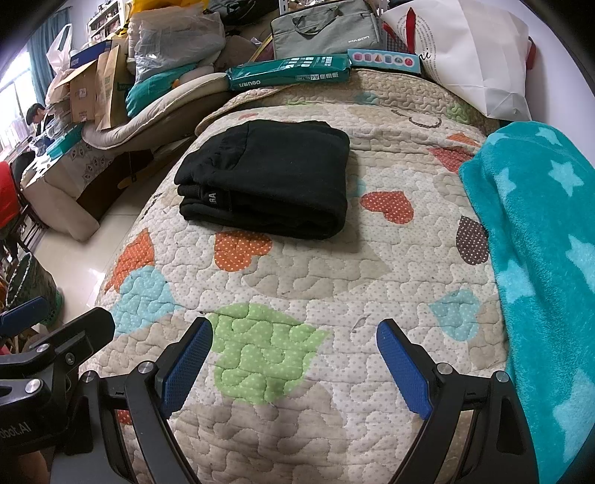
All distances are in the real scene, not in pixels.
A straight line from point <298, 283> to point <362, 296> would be 56 mm long.
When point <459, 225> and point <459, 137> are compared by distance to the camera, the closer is point <459, 225>.
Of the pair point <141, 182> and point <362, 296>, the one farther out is point <141, 182>.
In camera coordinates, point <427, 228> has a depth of 222 mm.
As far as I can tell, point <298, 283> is 198 mm from the camera.
